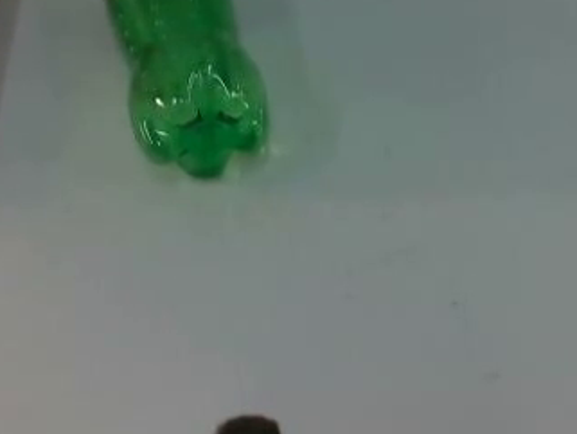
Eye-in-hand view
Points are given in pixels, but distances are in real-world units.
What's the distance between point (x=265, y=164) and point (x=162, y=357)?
Approximately 11.0 cm.
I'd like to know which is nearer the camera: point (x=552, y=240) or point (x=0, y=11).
Point (x=552, y=240).
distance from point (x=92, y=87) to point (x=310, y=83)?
Approximately 10.8 cm.
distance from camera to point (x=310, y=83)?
Approximately 54.2 cm.
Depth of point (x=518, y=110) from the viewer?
Approximately 52.4 cm.
